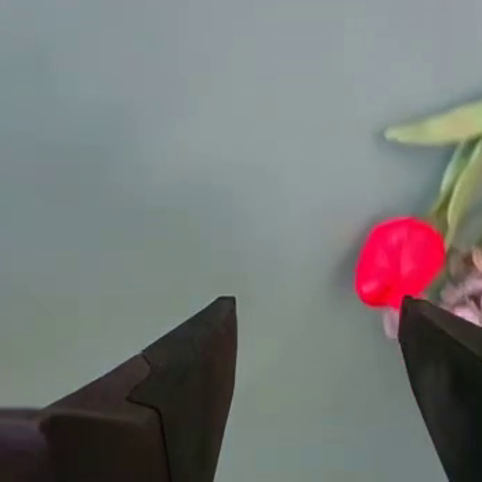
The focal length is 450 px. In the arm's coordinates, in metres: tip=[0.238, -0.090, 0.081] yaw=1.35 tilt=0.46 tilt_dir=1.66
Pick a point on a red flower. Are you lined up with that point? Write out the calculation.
Red flower: at (399, 261)
Where the gripper would land: (219, 245)
Error right in the picture ≈ 0.068 m
Error up in the picture ≈ -0.008 m
Picture right, in the arm's axes = (cos(yaw), sin(yaw)) = (cos(1.35), sin(1.35)) = (0.219, 0.976)
Picture up, in the arm's axes = (-sin(yaw), cos(yaw)) = (-0.976, 0.219)
Move = error right × picture right + error up × picture up = 0.068 × (0.219, 0.976) + (-0.008) × (-0.976, 0.219) = (0.023, 0.065) m
Target = tip + move = (0.238, -0.090) + (0.023, 0.065) = (0.261, -0.025) m
Length of the move = √(0.023² + 0.065²) = 0.069 m
Lined up (within 0.02 m)? 0.069 ≥ 0.02, so no
